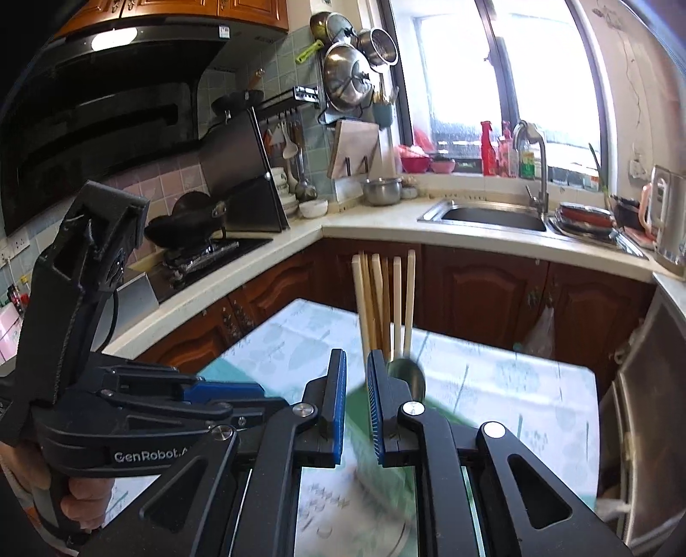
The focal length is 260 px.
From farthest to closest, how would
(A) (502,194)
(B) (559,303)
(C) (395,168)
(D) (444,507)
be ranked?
(C) (395,168) > (A) (502,194) > (B) (559,303) > (D) (444,507)

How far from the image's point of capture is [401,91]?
109.2cm

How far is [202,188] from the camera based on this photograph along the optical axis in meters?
1.002

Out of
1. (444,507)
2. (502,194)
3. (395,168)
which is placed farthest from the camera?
(395,168)

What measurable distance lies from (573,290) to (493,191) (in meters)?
0.674

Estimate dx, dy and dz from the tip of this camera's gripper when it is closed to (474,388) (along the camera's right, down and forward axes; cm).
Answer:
(17.2, 9.4, 19.9)

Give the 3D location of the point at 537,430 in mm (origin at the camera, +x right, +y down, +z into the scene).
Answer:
(230, 168, 237)

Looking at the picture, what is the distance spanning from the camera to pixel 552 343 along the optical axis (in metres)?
0.607

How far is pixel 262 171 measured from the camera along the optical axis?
76.4cm

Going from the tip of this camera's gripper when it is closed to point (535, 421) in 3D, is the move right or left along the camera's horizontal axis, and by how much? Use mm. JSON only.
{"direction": "right", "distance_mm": 234}

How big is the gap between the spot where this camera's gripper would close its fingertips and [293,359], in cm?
32.9

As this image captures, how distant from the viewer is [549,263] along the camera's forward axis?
561 millimetres

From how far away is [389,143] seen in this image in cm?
113.9

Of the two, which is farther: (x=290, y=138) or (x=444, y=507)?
(x=290, y=138)

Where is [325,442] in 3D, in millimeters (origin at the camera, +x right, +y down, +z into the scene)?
(-7, 42, 67)

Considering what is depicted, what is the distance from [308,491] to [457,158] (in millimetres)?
1414

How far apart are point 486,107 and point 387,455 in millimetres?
1524

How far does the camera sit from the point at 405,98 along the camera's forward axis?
110.9cm

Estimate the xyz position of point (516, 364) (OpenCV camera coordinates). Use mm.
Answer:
(257, 108, 346)

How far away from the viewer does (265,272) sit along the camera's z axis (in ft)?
2.355

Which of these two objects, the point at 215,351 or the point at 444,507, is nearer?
the point at 444,507

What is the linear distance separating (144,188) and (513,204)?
159.2 centimetres

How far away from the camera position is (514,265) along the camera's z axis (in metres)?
0.620

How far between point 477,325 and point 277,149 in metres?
1.046

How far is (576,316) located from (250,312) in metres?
0.935

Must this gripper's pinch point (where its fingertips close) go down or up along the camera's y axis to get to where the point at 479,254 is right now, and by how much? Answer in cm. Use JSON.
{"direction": "up", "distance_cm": 14.8}
